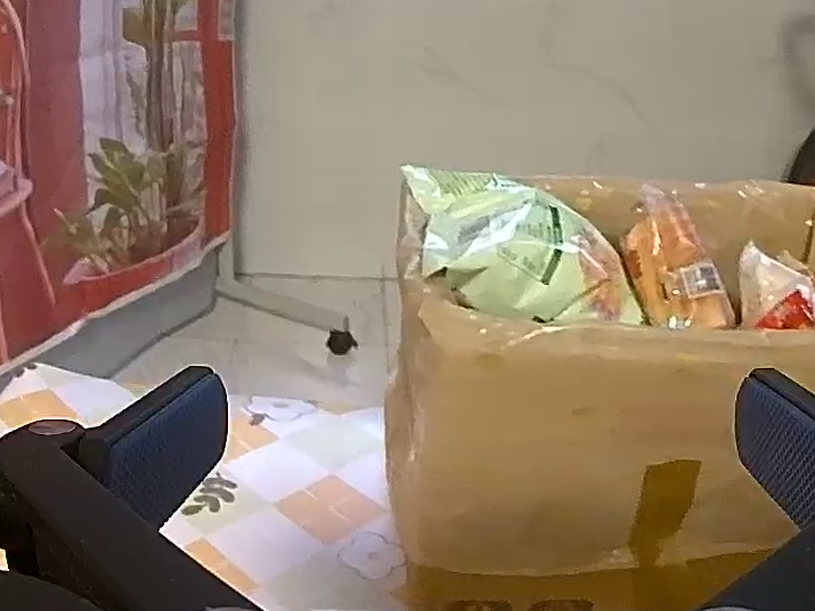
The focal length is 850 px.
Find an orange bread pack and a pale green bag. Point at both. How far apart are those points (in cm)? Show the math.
Orange bread pack: at (677, 262), depth ~ 43.3 cm
Pale green bag: at (518, 249), depth ~ 40.2 cm
Difference across the image ~ 8.5 cm
Depth difference = 43.3 - 40.2 = 3.1 cm
Total distance = sqrt(difference across the image**2 + depth difference**2) = sqrt(8.5**2 + 3.1**2) = 9.0 cm
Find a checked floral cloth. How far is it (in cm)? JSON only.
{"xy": [278, 490], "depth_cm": 54.0}
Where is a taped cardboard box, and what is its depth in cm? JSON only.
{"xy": [609, 433], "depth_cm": 36.0}
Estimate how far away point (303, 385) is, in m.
1.45
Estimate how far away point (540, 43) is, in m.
1.73
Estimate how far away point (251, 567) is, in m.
0.47
